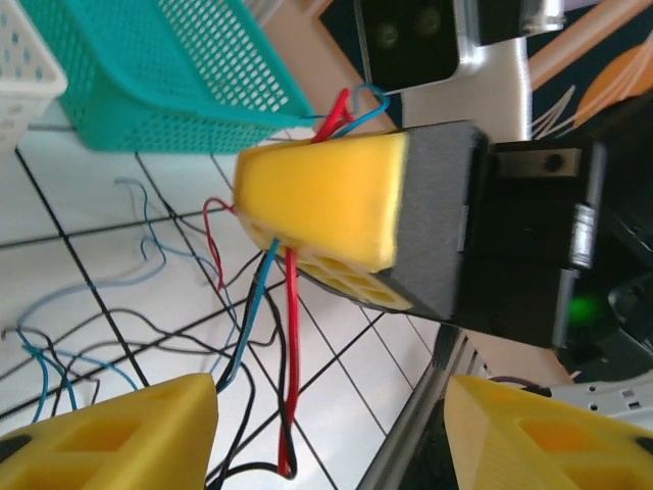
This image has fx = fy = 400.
<question>How far is the spot at column 61, row 333 from where the picture was taken?
Options: 0.15 metres | 0.26 metres</question>
<answer>0.26 metres</answer>
<question>How far is the spot at column 553, row 155 from where the picture was taken?
Options: 0.25 metres | 0.13 metres</question>
<answer>0.13 metres</answer>
<question>How far is the spot at column 502, row 17 from where the picture was taken?
Options: 0.23 metres | 0.05 metres | 0.14 metres | 0.08 metres</question>
<answer>0.14 metres</answer>
<question>How far is the spot at column 632, row 406 from where the picture was taken?
Options: 0.58 metres | 0.20 metres | 0.12 metres | 0.34 metres</question>
<answer>0.34 metres</answer>
<question>How far is the spot at column 341, row 189 from where the picture was taken?
Options: 0.07 metres | 0.09 metres</question>
<answer>0.09 metres</answer>
<question>How far is the spot at column 530, row 327 from where the picture was taken?
Options: 0.22 metres | 0.39 metres | 0.12 metres</question>
<answer>0.12 metres</answer>
<question>Camera-to-spot at column 182, row 58 range?
Options: 1.17 metres | 0.78 metres | 0.52 metres</question>
<answer>0.52 metres</answer>
<question>If you measured straight from the spot at column 632, row 406 to the spot at column 530, row 327 with a ruler, what would you get?
Options: 0.20 metres | 0.12 metres | 0.32 metres | 0.08 metres</question>
<answer>0.32 metres</answer>
